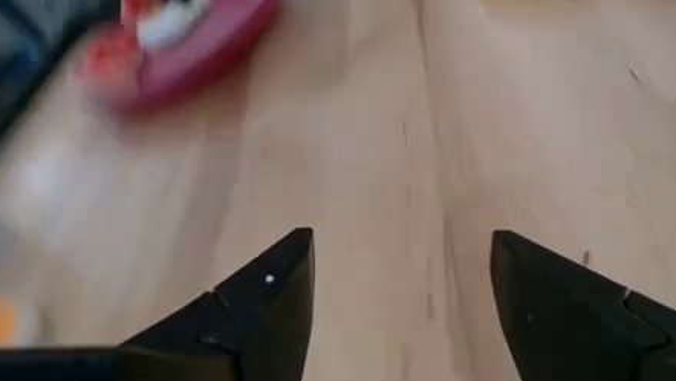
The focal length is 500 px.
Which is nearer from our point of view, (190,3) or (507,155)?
(507,155)

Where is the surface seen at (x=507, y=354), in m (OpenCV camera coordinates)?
(0.053, 0.051, 0.153)

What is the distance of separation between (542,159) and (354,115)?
0.340 feet

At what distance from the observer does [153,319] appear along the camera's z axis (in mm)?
229

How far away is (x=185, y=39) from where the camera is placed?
0.420 metres

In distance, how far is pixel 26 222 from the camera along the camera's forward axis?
1.113 ft

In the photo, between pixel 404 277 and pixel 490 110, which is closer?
pixel 404 277

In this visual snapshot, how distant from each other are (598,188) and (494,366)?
75 mm

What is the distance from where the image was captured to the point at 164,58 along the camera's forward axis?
16.23 inches

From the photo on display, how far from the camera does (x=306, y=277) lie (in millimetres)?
96

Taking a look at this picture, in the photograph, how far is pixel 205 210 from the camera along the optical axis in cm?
26.4

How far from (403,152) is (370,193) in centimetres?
2.6

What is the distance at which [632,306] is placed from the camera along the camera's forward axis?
0.222 ft

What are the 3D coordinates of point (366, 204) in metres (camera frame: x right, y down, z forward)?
(0.013, 0.006, 0.218)

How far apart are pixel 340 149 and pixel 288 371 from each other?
0.562 feet

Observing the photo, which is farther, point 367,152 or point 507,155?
point 367,152

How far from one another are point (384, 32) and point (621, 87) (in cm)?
14.8

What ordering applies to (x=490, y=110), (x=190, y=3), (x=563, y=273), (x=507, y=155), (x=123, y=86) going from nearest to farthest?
(x=563, y=273) → (x=507, y=155) → (x=490, y=110) → (x=190, y=3) → (x=123, y=86)

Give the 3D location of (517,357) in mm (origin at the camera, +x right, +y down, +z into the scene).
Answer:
(34, 31, 93)

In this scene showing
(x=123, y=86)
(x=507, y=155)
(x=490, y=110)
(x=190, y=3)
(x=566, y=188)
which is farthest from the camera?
(x=123, y=86)

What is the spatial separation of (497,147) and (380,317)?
0.087 metres

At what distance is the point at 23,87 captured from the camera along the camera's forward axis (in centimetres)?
49.1

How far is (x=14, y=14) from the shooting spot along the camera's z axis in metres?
2.490
